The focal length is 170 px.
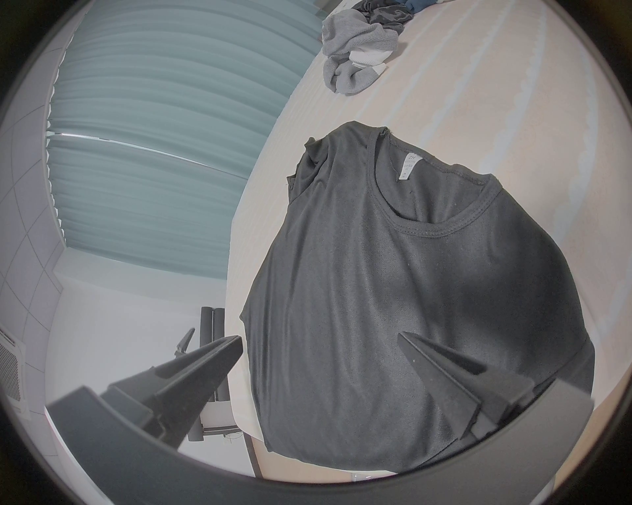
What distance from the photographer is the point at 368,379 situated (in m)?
0.143

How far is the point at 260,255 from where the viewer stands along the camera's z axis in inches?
20.13

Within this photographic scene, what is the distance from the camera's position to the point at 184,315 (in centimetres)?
185.7

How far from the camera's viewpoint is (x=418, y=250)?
0.455ft

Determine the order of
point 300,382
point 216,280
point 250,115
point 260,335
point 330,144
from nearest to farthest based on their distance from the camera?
point 300,382 < point 330,144 < point 260,335 < point 250,115 < point 216,280

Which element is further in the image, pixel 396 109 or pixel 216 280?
pixel 216 280

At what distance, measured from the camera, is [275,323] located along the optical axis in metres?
0.327

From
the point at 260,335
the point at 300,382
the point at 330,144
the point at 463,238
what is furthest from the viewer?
the point at 260,335

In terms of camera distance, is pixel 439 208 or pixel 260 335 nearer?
pixel 439 208

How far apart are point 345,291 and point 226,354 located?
150mm

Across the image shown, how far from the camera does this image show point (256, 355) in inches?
14.92

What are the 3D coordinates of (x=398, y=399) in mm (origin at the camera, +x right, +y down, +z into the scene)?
(73, 129, 111)

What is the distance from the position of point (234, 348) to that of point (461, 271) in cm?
16.2

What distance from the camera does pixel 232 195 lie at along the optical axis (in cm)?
157.4

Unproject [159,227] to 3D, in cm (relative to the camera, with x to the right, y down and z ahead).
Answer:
(-179.4, -28.3, 152.4)

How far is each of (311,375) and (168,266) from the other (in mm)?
2701

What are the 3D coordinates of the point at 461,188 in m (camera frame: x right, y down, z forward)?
(0.122, -0.053, 0.110)

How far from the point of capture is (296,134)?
1.672ft

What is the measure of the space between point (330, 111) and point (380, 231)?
35.8 cm

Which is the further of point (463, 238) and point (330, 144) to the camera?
point (330, 144)

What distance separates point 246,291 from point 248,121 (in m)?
1.344

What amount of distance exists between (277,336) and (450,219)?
32.5 centimetres

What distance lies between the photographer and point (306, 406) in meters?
0.198
